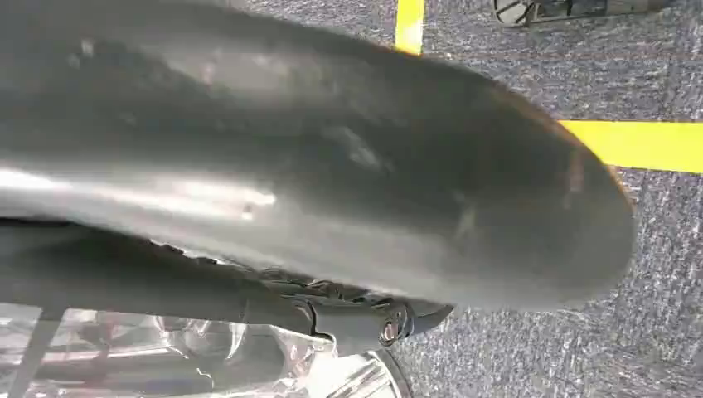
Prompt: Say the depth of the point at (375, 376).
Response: I'd say 60.7 centimeters.

